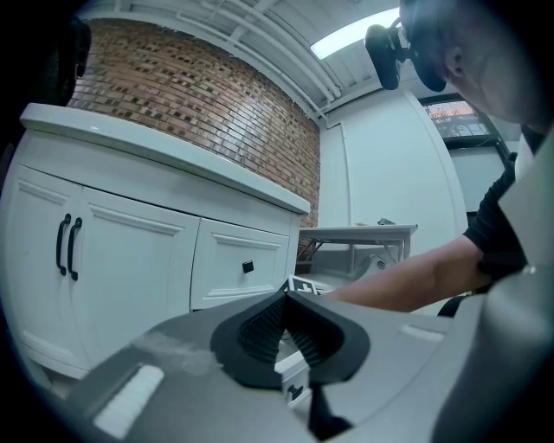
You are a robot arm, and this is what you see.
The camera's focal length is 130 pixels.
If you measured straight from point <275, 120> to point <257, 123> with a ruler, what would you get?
roughly 0.243 metres
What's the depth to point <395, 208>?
roughly 0.856 metres
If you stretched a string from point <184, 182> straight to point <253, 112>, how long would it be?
roughly 1.055 metres
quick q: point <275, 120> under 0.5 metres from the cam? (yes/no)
no
